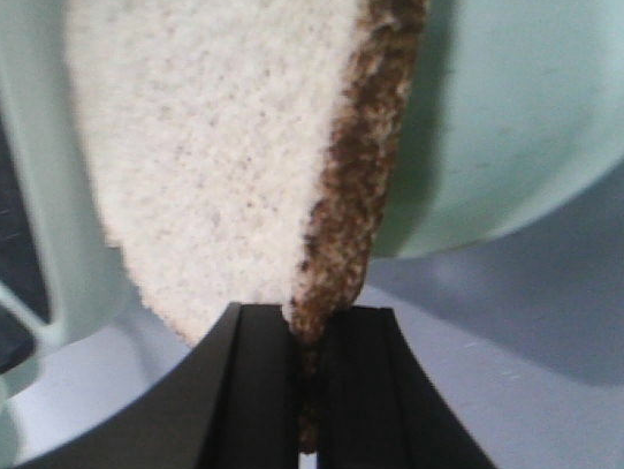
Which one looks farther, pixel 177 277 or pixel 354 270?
pixel 177 277

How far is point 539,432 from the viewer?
14.6 cm

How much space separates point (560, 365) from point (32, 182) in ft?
0.593

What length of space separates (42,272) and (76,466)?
17.2cm

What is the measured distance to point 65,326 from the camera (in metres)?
0.233

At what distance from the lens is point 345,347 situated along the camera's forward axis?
9.8cm

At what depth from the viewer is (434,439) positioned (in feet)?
0.255

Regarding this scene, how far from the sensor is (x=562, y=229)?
12.4 centimetres

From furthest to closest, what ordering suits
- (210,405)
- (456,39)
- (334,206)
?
(456,39), (334,206), (210,405)

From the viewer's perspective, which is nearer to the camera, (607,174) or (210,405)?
(210,405)

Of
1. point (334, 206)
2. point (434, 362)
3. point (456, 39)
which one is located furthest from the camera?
point (434, 362)

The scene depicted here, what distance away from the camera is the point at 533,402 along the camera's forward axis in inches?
5.68

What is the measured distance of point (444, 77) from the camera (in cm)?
12.8

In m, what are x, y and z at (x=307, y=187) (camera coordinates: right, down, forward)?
(-0.001, -0.009, 0.105)

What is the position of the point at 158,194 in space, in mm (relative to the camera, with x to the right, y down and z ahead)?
(-47, -12, 172)

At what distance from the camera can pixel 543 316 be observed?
13.5 centimetres

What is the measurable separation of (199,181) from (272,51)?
0.046 m

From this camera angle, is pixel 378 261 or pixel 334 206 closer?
pixel 334 206

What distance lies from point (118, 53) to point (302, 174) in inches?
3.85

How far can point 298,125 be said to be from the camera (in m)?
0.118

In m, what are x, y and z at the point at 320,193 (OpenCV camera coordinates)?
(0.002, -0.008, 0.102)

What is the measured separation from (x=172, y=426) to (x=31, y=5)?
0.569 ft

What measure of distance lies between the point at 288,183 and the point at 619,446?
0.321 ft
